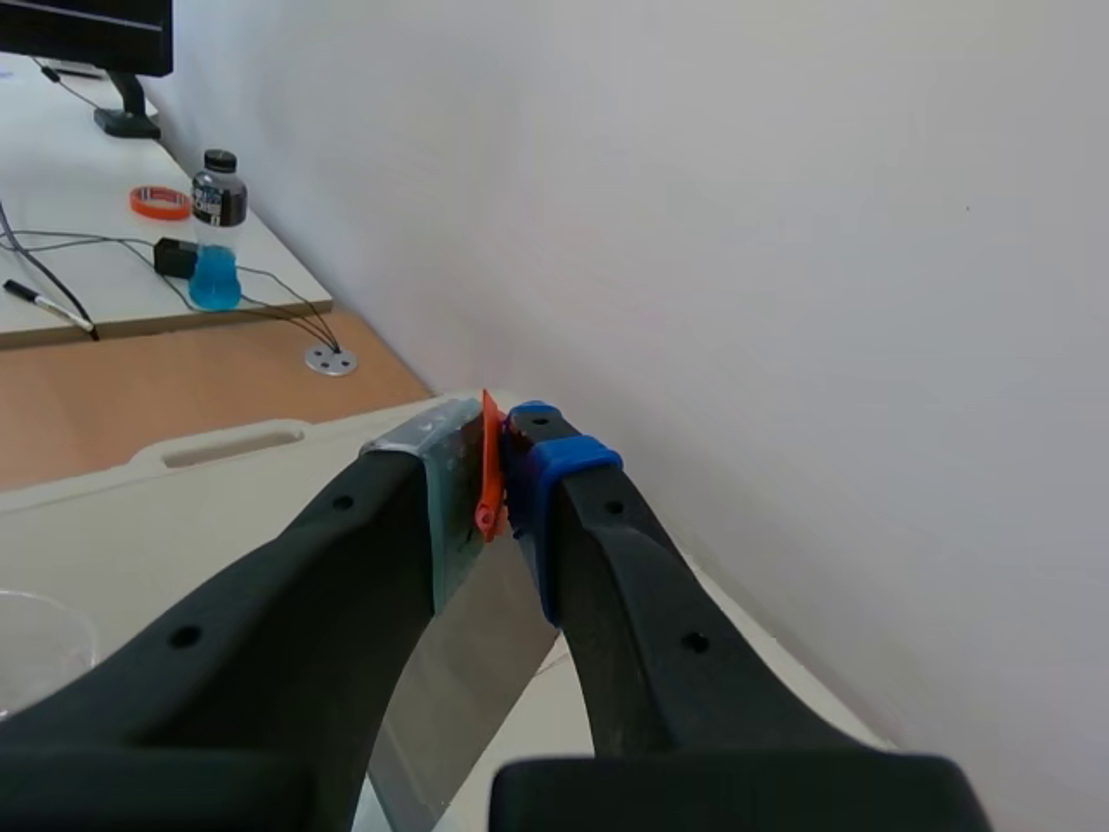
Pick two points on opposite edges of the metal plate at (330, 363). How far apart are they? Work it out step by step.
Real size ≈ 7.3 cm
Edges: (305, 355), (355, 367)
Size in the image = √((355 - 305)² + (367 - 355)²) = 51 px
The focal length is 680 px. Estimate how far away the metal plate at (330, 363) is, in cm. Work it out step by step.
Depth = focal length · real size / size in the image = 680 · 7.3 / 51 = 97.3 cm
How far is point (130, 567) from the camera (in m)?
0.40
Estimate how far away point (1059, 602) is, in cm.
50.5
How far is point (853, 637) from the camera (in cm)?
62.6
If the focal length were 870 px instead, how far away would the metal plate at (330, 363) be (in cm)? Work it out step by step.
Depth = focal length · real size / size in the image = 870 · 7.3 / 51 = 124.5 cm
